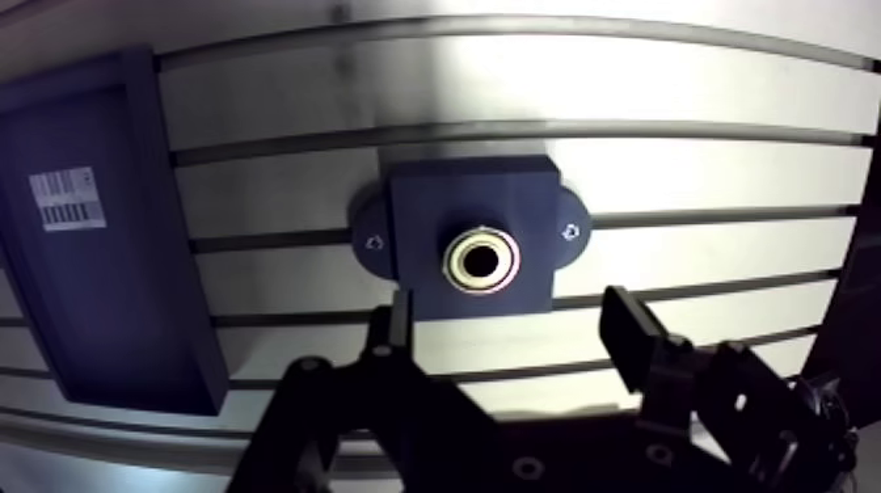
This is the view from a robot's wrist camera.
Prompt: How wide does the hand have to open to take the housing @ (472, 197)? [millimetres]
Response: 77 millimetres

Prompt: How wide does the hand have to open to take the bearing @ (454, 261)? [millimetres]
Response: 34 millimetres

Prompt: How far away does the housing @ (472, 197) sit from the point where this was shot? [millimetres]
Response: 217 millimetres

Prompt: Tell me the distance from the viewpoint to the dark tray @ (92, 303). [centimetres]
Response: 26.2 centimetres

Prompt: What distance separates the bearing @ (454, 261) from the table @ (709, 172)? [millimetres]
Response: 150 millimetres

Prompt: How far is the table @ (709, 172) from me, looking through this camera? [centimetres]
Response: 23.8 centimetres

